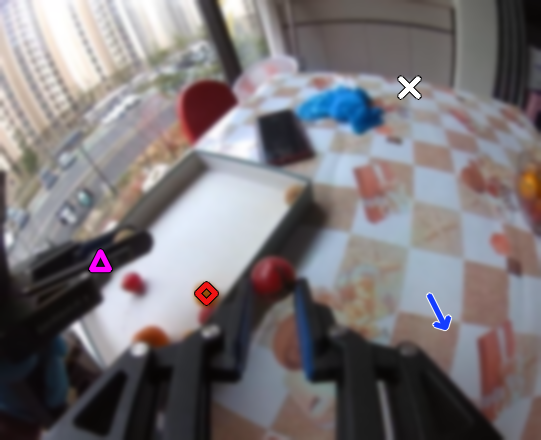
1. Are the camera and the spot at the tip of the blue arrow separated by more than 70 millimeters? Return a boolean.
True
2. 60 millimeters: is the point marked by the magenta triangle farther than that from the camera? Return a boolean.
True
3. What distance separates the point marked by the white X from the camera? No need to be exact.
429 millimeters.
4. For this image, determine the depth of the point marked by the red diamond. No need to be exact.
205 millimeters.
